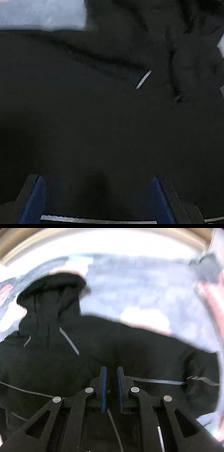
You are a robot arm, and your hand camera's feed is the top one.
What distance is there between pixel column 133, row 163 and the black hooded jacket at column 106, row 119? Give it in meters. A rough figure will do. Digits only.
0.04
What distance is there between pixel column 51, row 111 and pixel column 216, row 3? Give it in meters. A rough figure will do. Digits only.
0.32
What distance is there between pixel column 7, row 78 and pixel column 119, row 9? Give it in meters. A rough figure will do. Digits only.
0.18
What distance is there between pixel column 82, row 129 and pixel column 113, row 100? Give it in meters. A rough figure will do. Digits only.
0.04
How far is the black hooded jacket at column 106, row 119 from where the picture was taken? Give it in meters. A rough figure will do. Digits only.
0.19
